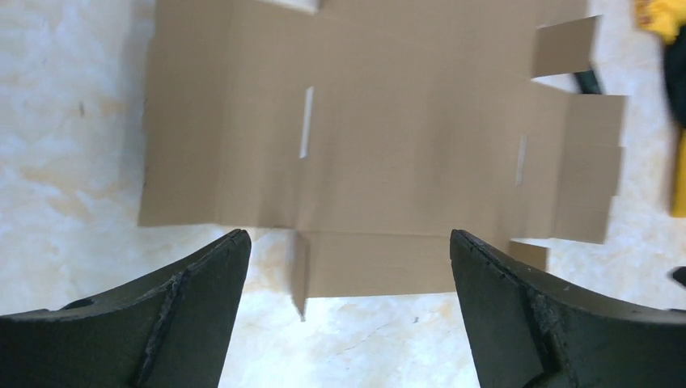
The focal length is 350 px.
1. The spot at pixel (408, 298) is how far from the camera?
0.352 metres.
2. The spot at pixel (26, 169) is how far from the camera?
0.224 metres.
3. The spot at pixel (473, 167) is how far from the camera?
0.371 metres.
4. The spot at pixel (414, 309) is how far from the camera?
0.356 metres.
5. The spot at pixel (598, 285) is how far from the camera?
0.475 metres.
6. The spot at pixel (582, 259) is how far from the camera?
0.456 metres.
